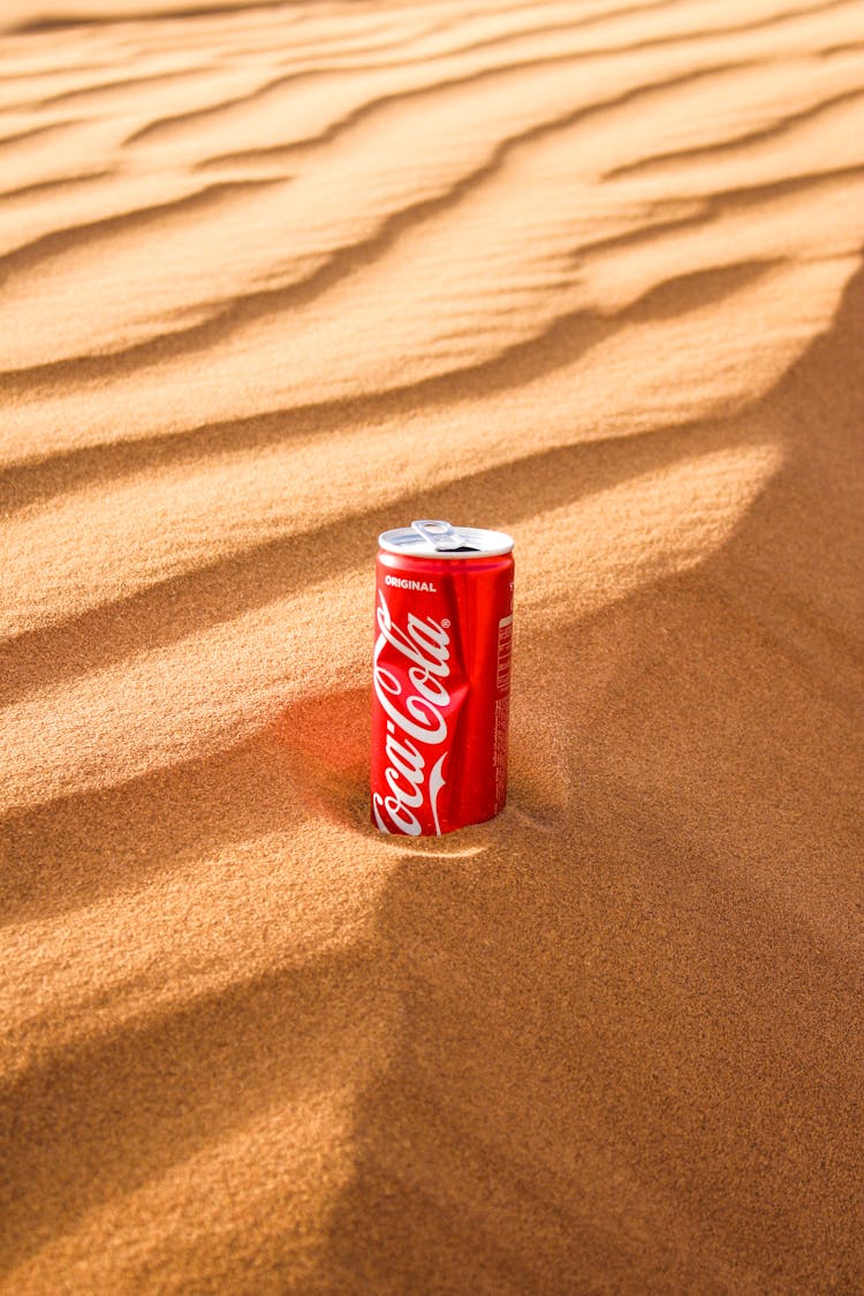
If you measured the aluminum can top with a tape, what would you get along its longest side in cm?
5.1
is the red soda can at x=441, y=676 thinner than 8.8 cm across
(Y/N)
Y.
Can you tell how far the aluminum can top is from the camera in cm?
76.3
